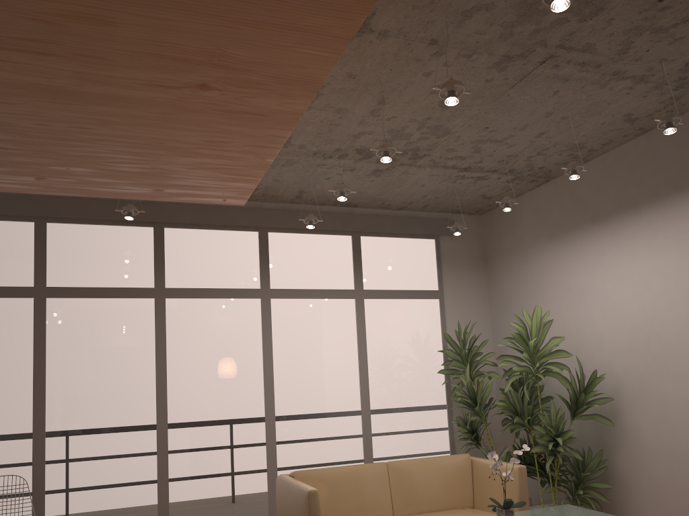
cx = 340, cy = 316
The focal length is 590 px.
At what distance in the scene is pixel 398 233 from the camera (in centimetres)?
659

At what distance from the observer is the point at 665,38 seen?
3.46 meters

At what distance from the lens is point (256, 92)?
2.28 m

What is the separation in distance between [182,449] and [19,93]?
3916mm

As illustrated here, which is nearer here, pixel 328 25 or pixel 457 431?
pixel 328 25

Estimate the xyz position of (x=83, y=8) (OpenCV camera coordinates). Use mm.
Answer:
(-751, -899, 1736)

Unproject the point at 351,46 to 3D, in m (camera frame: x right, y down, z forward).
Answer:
(0.07, -1.53, 3.37)

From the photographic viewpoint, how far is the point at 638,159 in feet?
16.1

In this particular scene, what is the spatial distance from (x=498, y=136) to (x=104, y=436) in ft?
13.9

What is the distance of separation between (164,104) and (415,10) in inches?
59.5

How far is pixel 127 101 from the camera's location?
2294 mm

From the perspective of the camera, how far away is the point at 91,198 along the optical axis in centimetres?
553

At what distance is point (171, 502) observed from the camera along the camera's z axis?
5424 mm

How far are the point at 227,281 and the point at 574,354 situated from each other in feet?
11.2

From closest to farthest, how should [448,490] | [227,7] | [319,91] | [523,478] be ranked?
[227,7] < [319,91] < [523,478] < [448,490]

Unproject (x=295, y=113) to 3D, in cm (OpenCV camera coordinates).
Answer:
(-19, -84, 247)

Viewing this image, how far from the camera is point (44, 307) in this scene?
526 cm

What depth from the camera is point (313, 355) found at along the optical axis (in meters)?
6.07

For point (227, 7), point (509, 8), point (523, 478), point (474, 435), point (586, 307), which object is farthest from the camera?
point (474, 435)

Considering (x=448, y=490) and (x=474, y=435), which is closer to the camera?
(x=448, y=490)

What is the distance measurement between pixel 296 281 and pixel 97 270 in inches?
74.8

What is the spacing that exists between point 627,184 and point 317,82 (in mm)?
3757

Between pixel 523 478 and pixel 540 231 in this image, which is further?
pixel 540 231
